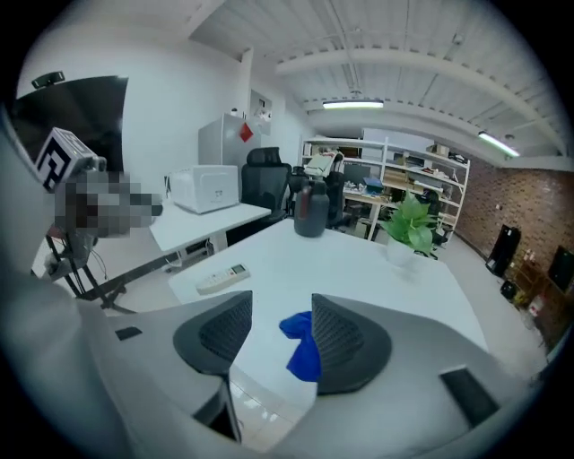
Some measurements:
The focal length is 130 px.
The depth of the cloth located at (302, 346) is 17.2 centimetres.
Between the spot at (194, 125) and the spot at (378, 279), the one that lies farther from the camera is the spot at (194, 125).
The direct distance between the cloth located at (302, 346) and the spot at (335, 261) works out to 27.5 centimetres.
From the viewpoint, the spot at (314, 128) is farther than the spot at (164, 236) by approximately 318.7 centimetres.
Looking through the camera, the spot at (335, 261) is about 40.0 centimetres away.
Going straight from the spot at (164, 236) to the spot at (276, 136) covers 234.4 centimetres.
